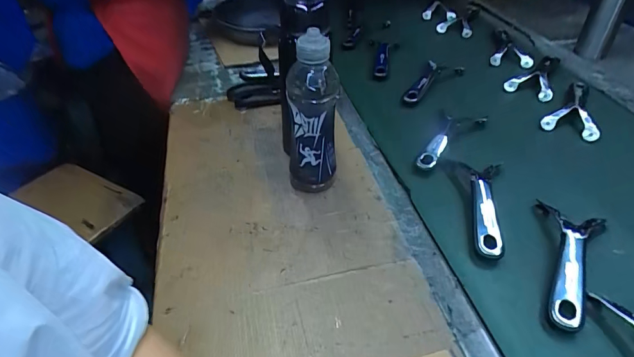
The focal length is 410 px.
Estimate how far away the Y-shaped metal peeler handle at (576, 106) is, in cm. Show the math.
Edges: (540, 127), (598, 127)
Actual span ≈ 10.7 cm
Span in the image = 598 − 540 = 58 px
Distance from the camera = focal length × actual span / span in the image = 410 × 10.7 / 58 = 75.6 cm
